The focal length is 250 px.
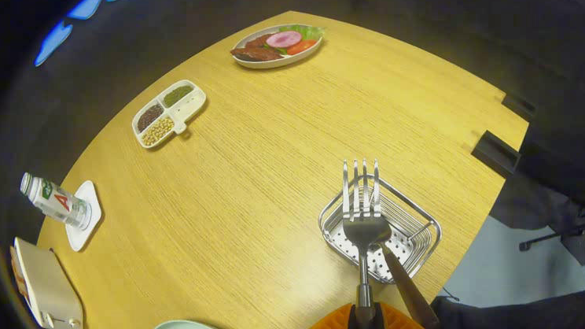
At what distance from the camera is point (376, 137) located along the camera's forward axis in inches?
14.58

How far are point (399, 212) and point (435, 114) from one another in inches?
8.98

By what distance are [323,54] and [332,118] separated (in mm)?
239

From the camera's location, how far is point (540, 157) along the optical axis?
23.57 inches

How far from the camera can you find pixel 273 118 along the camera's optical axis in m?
0.43

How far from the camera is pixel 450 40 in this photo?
0.46m

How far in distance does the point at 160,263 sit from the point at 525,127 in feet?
2.30

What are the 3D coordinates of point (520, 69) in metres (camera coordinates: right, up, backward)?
(0.466, 0.281, -0.352)

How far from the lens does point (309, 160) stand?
36.6 cm

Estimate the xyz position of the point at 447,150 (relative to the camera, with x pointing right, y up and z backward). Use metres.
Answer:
(0.233, 0.031, -0.336)

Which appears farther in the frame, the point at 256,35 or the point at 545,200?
the point at 545,200

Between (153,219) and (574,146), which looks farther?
(574,146)

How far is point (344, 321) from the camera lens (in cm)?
10.4

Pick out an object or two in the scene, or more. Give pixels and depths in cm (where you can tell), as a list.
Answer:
- wire cutlery holder (421, 235)
- metal fork (362, 216)
- wooden table (252, 174): 36.6 cm
- small bottle (56, 201)
- brown-handled utensil (410, 291)
- beige box (49, 287)

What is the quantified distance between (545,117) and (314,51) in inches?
24.91

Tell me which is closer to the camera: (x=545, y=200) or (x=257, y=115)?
(x=257, y=115)

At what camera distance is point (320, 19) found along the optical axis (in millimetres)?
677

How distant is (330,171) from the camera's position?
0.35 meters
